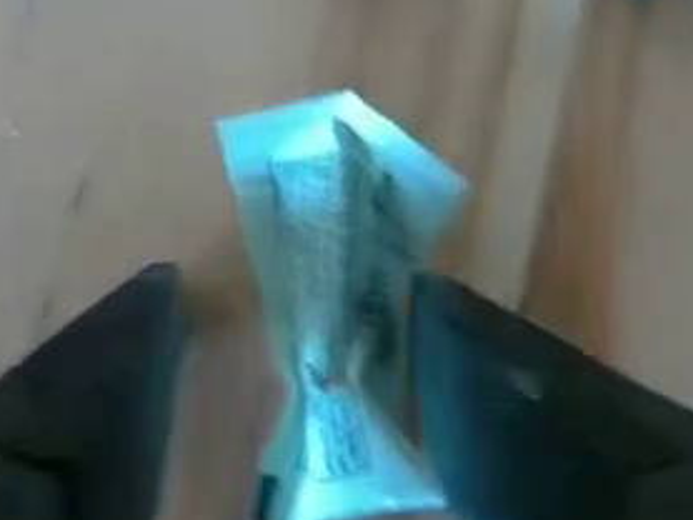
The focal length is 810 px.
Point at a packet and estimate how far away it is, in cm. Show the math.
Pixel: (349, 193)
Opposite edges: (336, 94), (374, 512)
Size in pixels = √((374 − 336)² + (512 − 94)²) = 420 px
Real size ≈ 5.4 cm
Depth = focal length × real size / size in pixels = 810 × 5.4 / 420 = 10.4 cm
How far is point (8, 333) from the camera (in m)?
0.107
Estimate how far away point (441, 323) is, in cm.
9.8
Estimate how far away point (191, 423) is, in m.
0.109
